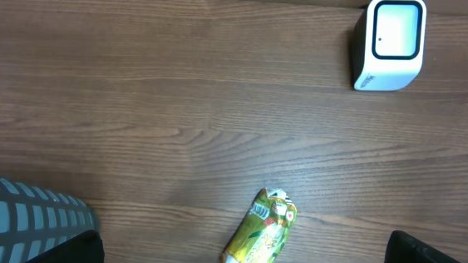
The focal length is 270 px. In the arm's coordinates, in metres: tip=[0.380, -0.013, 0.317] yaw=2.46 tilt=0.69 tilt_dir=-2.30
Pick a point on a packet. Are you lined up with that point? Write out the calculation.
Packet: at (258, 241)
Where the gripper would land if lowered vertically: (232, 222)
Offset right in the picture ≈ 0.035 m
Offset up in the picture ≈ -0.024 m
Picture right, in the arm's axes = (cos(yaw), sin(yaw)) = (cos(2.46), sin(2.46)) = (-0.777, 0.630)
Picture up, in the arm's axes = (-sin(yaw), cos(yaw)) = (-0.630, -0.777)
Move = offset right × picture right + offset up × picture up = 0.035 × (-0.777, 0.630) + (-0.024) × (-0.630, -0.777) = (-0.012, 0.041) m
Target = tip + move = (0.380, -0.013) + (-0.012, 0.041) = (0.368, 0.028) m
Length of the move = √((-0.012)² + 0.041²) = 0.043 m
Lined up (within 0.02 m)? 0.043 ≥ 0.02, so no
